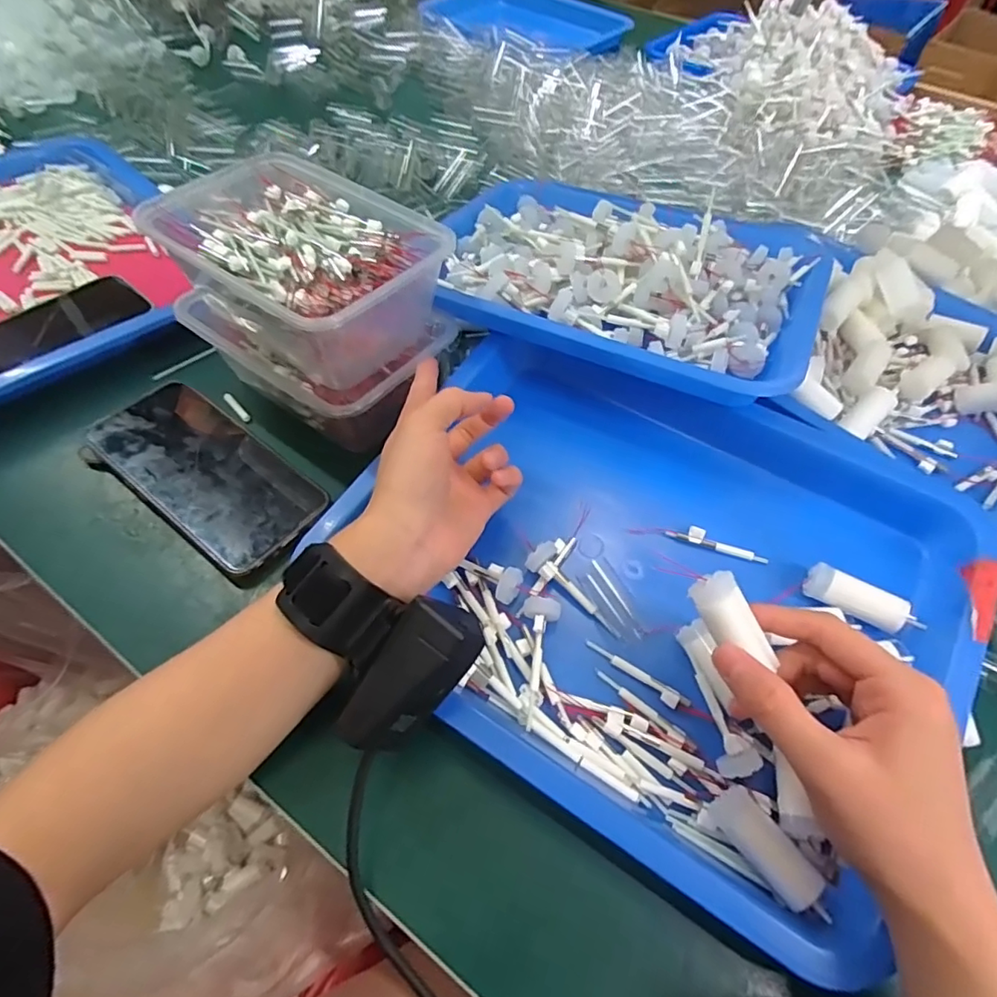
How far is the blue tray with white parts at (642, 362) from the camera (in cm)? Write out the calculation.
Endpoints: (446, 222), (828, 289)
Physical span ≈ 28.2 cm
Span in pixels = √((828 - 446)² + (289 - 222)²) = 388 px
Focal length ≈ 570 px
Depth = focal length × physical span / span in pixels = 570 × 28.2 / 388 = 41.4 cm
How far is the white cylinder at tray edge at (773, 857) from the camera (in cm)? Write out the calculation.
Endpoints: (719, 796), (816, 906)
Physical span ≈ 6.6 cm
Span in pixels = √((816 - 719)² + (906 - 796)²) = 147 px
Depth = focal length × physical span / span in pixels = 570 × 6.6 / 147 = 25.6 cm
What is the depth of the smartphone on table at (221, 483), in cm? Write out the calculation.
Endpoints: (120, 410), (287, 546)
Physical span ≈ 14.2 cm
Span in pixels = √((287 - 120)² + (546 - 410)²) = 215 px
Depth = focal length × physical span / span in pixels = 570 × 14.2 / 215 = 37.6 cm
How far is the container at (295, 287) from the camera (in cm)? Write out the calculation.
Endpoints: (142, 203), (419, 342)
Physical span ≈ 20.0 cm
Span in pixels = √((419 - 142)² + (342 - 203)²) = 310 px
Depth = focal length × physical span / span in pixels = 570 × 20.0 / 310 = 36.8 cm
